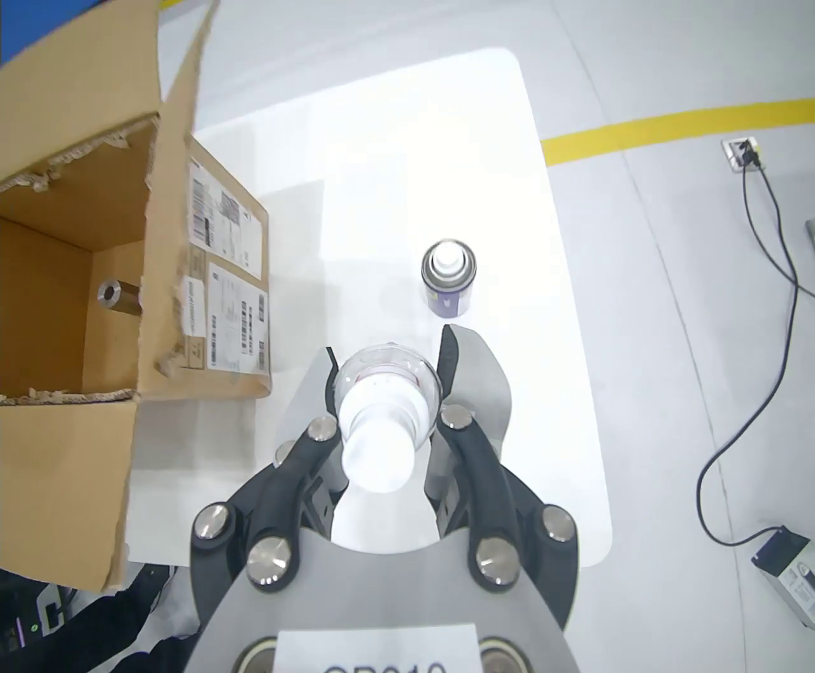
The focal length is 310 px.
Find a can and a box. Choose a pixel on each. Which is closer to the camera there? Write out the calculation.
Can: pixel (448, 262), depth ≈ 23.2 cm
Box: pixel (103, 167), depth ≈ 27.7 cm
Compare the depths: 23.2 < 27.7
Answer: can
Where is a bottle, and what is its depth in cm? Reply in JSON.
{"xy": [386, 389], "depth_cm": 9.3}
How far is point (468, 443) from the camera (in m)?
0.078
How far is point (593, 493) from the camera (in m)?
0.285
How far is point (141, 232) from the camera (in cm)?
40.7
